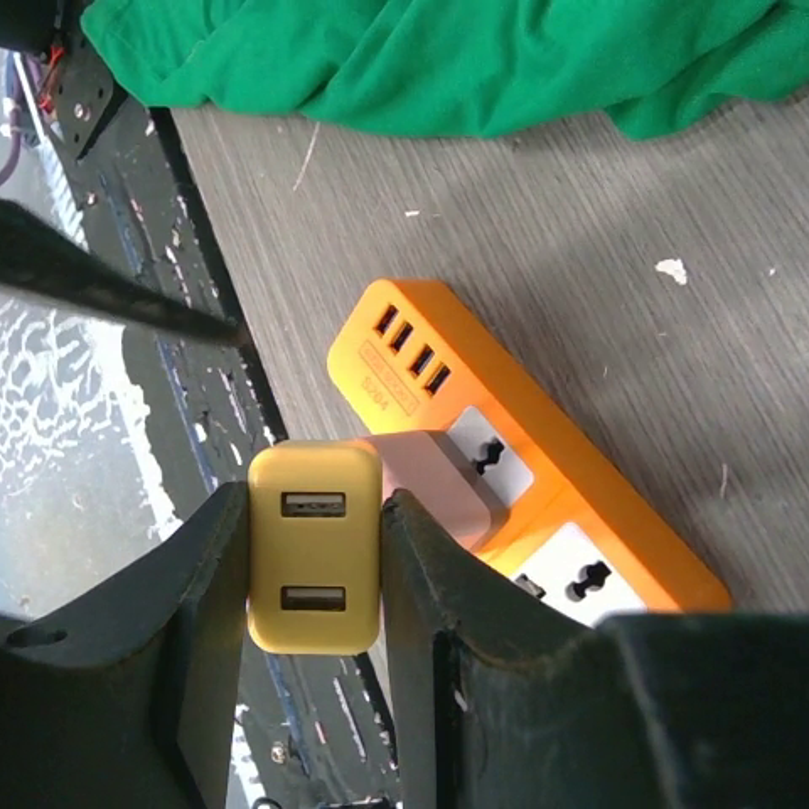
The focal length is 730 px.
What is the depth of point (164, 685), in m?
0.07
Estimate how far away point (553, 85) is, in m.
0.21
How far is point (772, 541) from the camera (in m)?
0.21
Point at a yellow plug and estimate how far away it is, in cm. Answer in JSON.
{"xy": [314, 479], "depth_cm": 13.6}
